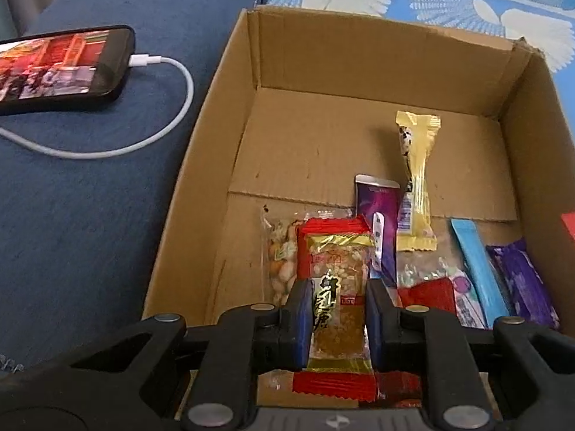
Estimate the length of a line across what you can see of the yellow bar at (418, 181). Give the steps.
Actual span ≈ 11.7 cm
Opposite edges: (418, 114), (418, 250)
Apparent span = 250 − 114 = 136 px
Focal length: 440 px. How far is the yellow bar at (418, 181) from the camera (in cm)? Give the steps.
Distance = focal length × actual span ÷ apparent span = 440 × 11.7 ÷ 136 = 37.9 cm
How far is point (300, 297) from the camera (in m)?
0.121
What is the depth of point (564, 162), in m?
0.315
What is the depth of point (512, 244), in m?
0.360
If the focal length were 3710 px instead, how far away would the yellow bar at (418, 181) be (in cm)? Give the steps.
Distance = focal length × actual span ÷ apparent span = 3710 × 11.7 ÷ 136 = 319.2 cm
